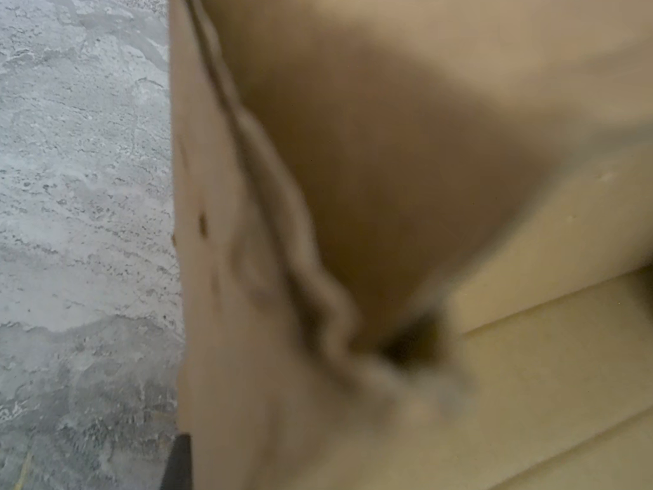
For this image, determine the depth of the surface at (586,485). 21.0 centimeters.
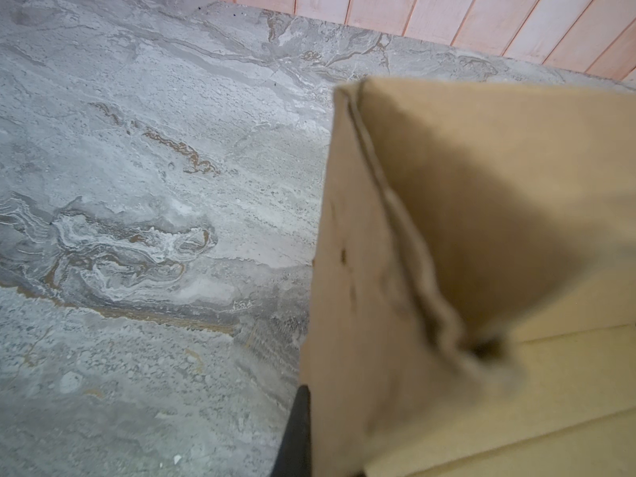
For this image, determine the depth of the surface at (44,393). 13.9 centimeters.
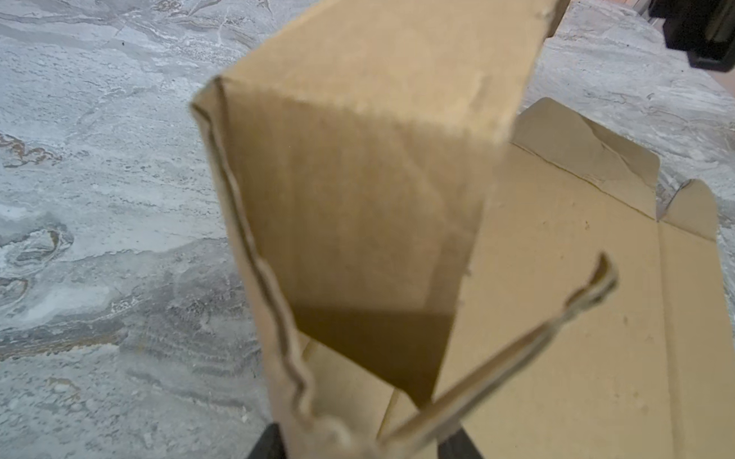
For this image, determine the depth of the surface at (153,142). 24.8 centimeters.
